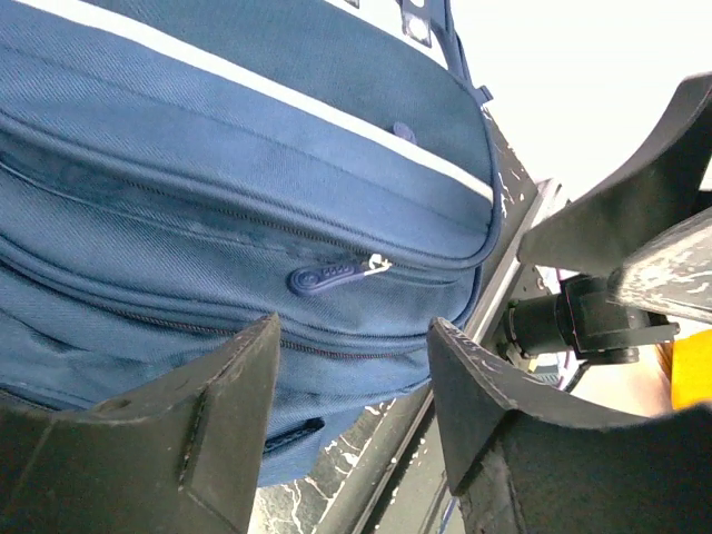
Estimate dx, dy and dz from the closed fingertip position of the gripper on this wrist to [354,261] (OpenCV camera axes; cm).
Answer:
(0.1, -2.3, 3.2)

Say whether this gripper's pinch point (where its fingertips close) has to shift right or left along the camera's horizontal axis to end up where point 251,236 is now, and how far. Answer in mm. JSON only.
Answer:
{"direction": "left", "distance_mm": 38}

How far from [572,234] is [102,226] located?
7.49 inches

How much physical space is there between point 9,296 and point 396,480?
11.71 inches

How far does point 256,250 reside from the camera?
168 mm

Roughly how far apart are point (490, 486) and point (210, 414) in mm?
55

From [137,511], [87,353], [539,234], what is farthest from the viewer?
[539,234]

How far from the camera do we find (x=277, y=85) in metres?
0.18

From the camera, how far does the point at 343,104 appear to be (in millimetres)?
201

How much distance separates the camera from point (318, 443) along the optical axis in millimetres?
226

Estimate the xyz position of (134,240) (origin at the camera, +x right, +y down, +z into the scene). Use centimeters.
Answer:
(-7.8, -1.1, 15.1)

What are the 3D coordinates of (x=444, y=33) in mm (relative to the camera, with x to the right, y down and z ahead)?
(65, -178, 323)

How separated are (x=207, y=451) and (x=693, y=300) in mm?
149

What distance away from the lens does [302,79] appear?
0.624 feet

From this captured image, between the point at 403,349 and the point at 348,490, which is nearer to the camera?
the point at 403,349

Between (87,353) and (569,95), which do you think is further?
(569,95)

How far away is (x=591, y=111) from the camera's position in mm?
608

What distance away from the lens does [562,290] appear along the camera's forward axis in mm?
439

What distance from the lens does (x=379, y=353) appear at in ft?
0.65

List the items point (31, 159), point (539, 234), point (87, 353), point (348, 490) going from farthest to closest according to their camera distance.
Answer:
point (348, 490) → point (539, 234) → point (87, 353) → point (31, 159)

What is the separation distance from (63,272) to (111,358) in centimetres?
4.0

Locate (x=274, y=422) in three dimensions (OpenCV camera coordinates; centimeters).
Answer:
(-3.7, 6.7, 19.2)

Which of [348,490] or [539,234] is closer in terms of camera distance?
[539,234]

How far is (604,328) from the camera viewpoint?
393 mm

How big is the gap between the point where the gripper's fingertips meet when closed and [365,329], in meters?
0.04

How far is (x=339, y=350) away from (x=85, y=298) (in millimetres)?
99

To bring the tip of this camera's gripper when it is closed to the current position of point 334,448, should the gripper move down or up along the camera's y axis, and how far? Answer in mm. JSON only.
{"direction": "down", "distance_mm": 111}
